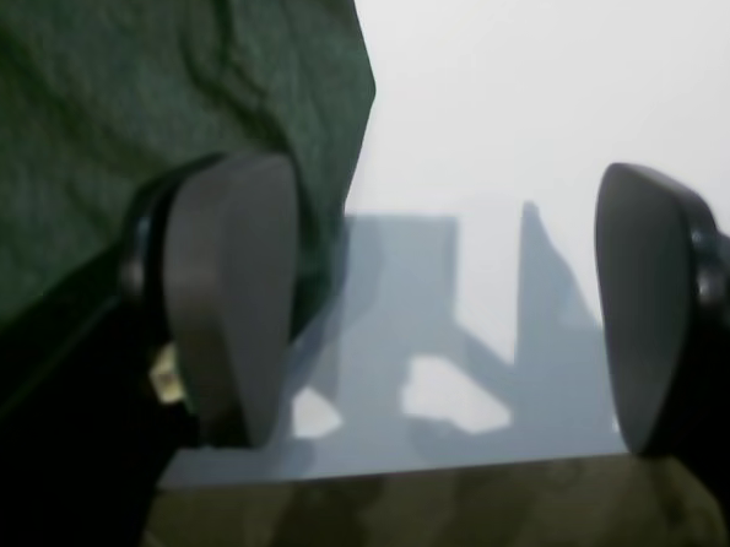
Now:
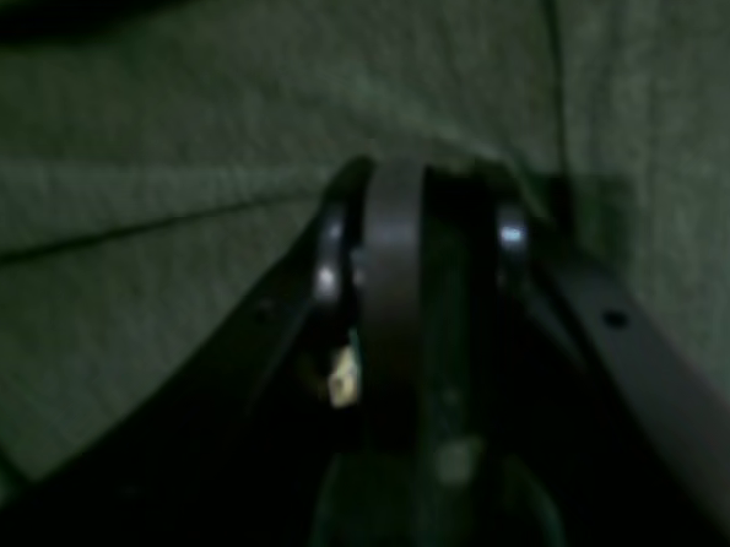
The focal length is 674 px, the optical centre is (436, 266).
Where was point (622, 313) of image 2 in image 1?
on the gripper
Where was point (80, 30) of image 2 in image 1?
out of view
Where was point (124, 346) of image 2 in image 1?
out of view
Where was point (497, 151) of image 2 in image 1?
out of view
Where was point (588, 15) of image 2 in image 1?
out of view
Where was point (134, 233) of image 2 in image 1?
out of view
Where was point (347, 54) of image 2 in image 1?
out of view
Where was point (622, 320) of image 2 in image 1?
on the gripper
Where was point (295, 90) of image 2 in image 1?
out of view
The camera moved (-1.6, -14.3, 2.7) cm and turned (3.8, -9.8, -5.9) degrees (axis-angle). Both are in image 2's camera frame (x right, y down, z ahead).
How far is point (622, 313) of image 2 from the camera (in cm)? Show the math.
In image 1: it moves with the camera, so can't triangulate
Depth by eye ≈ 8.3 cm
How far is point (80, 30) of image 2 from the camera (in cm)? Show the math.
In image 1: out of view, so can't triangulate
Depth by eye ≈ 12.0 cm
